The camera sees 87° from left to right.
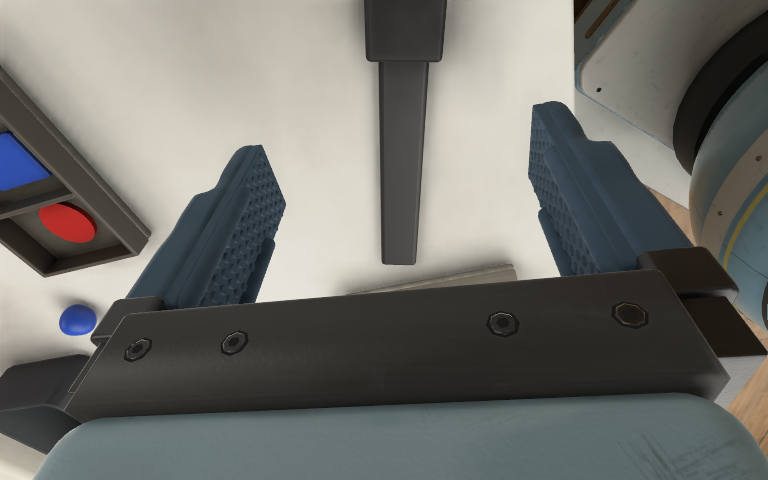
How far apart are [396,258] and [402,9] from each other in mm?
133

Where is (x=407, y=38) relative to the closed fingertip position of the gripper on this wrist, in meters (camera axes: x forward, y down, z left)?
(0.002, -0.046, -0.004)

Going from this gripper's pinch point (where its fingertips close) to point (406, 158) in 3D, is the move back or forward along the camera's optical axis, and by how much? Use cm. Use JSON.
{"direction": "forward", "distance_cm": 4.4}

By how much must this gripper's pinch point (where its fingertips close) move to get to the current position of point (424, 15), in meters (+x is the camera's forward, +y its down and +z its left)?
(-0.003, -0.051, -0.010)

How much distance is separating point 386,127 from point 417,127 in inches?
0.55

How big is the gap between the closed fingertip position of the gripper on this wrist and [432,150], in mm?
52

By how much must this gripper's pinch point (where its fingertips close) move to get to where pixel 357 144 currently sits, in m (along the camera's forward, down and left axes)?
(0.046, -0.016, 0.018)

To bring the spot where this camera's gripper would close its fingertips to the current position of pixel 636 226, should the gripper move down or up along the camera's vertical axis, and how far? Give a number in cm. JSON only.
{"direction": "down", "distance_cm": 2.7}

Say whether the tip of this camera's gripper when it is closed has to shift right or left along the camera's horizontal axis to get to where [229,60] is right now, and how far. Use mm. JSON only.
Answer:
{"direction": "left", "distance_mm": 70}

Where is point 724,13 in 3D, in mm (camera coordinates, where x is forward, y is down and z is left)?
(651, -362, -545)

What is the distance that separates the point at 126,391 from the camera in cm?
6.4

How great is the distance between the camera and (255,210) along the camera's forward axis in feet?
0.45

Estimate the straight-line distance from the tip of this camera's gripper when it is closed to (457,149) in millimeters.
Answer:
57

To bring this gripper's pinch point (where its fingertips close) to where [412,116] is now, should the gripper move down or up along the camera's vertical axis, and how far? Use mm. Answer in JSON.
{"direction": "up", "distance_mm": 25}

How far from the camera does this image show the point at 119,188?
0.22 meters

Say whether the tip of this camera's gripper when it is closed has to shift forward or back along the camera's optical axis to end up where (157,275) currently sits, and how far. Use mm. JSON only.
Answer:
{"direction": "back", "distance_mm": 51}

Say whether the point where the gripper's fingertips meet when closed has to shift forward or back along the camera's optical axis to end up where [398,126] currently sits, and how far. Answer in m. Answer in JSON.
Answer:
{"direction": "forward", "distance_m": 0.034}

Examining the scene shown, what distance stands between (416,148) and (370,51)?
50mm

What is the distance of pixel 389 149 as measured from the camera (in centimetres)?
19.2

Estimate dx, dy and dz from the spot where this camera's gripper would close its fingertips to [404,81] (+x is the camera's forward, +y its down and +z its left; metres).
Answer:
(0.020, -0.036, -0.004)
